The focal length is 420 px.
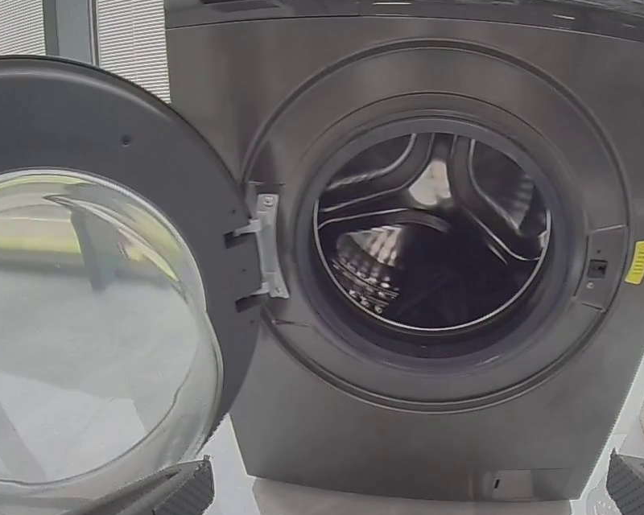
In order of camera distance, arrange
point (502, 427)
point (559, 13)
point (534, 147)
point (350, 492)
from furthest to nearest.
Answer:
point (350, 492) > point (502, 427) > point (534, 147) > point (559, 13)

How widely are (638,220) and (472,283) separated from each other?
0.866ft

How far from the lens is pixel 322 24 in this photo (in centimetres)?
37.0

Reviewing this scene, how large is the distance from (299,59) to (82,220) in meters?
0.245

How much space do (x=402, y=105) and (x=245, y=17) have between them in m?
0.181

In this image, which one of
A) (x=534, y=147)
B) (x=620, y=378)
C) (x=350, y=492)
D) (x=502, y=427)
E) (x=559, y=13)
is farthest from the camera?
(x=350, y=492)

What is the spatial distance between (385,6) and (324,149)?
0.507 feet

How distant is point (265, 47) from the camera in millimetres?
394

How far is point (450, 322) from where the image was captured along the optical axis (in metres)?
0.581

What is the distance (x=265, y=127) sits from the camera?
434 millimetres

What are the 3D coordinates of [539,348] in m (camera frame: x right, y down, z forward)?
(0.265, 0.114, 0.464)

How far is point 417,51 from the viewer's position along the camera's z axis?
36.3 cm

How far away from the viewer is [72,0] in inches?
42.21

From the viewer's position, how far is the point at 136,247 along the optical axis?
13.32 inches

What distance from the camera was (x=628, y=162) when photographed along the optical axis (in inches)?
13.62

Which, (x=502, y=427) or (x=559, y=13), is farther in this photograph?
(x=502, y=427)

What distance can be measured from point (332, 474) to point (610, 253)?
0.540 meters

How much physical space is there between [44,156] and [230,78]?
202 mm

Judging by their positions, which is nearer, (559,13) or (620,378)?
(559,13)

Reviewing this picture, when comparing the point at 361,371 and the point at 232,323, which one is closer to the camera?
the point at 232,323

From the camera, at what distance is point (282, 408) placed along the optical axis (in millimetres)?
600

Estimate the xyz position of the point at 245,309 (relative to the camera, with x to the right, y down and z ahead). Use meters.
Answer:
(-0.085, 0.057, 0.466)

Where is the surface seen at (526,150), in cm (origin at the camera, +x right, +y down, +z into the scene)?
(19.9, -10.8, 37.4)
